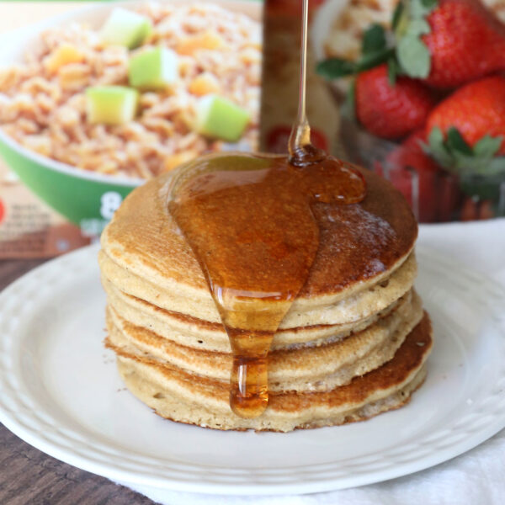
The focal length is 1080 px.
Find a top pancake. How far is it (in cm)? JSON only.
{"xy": [332, 268], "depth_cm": 34.4}
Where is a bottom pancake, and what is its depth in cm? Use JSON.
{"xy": [287, 404], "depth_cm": 34.8}
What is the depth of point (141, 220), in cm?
36.6
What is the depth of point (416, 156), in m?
0.50
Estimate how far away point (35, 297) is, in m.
0.41
